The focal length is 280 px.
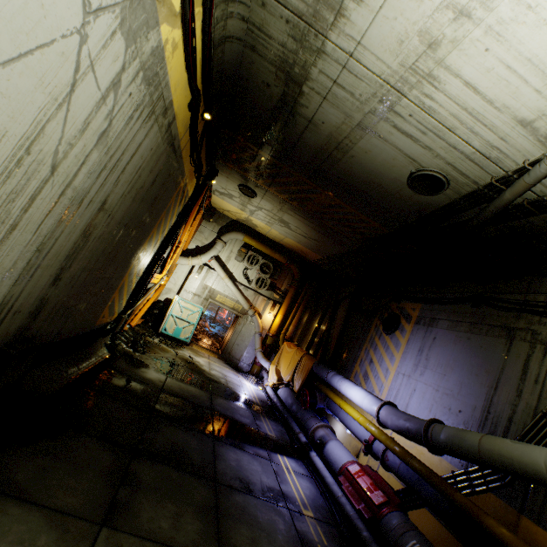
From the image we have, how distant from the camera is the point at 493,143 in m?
4.61

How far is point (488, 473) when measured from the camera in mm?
5226

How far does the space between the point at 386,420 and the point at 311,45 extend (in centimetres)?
762

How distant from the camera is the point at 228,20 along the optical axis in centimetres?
463

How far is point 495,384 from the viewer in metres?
5.92

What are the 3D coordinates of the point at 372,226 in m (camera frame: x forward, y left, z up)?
(9.10, -3.24, 1.55)

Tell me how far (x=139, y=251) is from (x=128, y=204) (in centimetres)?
232

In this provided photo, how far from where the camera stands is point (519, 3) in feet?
9.90

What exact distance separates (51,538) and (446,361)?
26.3 feet

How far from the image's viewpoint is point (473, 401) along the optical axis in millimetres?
6160

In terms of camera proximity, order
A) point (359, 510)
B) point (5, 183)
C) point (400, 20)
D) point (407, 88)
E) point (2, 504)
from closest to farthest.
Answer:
point (5, 183) < point (2, 504) < point (400, 20) < point (407, 88) < point (359, 510)

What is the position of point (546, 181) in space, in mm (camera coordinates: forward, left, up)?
(4809, -4721, 1588)

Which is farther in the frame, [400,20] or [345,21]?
[345,21]

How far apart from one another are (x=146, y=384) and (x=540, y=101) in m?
9.51

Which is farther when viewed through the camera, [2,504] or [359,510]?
[359,510]

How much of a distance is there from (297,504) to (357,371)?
5561 mm

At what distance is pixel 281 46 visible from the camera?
15.6 ft

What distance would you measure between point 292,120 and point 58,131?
16.1ft

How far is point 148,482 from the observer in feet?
13.8

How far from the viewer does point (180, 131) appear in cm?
549

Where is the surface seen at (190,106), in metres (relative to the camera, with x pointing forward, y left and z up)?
(5.21, 1.55, 3.13)

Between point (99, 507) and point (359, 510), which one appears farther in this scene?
point (359, 510)

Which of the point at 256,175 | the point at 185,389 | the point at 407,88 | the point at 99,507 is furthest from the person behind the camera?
the point at 256,175
